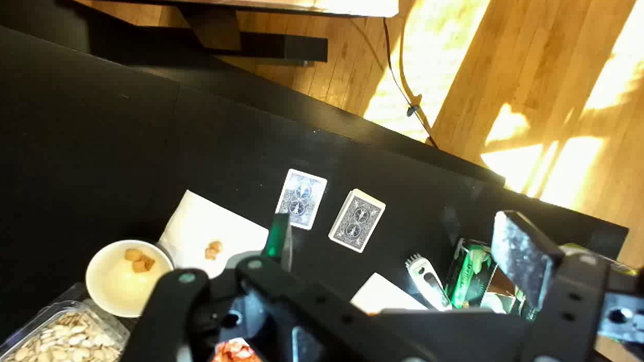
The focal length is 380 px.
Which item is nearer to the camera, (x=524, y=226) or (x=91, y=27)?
(x=524, y=226)

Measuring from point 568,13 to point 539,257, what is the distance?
184.1 centimetres

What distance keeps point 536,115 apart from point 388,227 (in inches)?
50.76

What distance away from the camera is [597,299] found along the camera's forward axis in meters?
0.090

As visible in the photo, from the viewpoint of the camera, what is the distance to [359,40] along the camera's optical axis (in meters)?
1.398

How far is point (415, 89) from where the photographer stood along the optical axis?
58.64 inches

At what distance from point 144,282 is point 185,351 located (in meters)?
0.576

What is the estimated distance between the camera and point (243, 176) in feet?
1.963

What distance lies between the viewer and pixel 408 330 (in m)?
0.088

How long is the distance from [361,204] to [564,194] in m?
1.475

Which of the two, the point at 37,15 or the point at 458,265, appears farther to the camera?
the point at 37,15

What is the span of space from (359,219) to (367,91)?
89.7 cm

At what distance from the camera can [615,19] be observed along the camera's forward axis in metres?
1.586

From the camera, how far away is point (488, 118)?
1571 millimetres

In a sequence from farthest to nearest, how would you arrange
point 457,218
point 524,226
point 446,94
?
point 446,94 → point 457,218 → point 524,226

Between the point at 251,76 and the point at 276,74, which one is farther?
the point at 276,74

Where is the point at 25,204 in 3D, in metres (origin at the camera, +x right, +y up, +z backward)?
(-0.432, -0.035, -0.555)

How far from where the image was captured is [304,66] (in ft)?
4.471

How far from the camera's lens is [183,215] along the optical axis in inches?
23.35

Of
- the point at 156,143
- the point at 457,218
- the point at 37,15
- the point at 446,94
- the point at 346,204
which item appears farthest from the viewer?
the point at 446,94

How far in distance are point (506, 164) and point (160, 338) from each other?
1.753 m

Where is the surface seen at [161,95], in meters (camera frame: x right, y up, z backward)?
(-0.234, 0.126, -0.559)

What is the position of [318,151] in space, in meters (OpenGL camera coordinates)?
(-0.005, 0.047, -0.611)
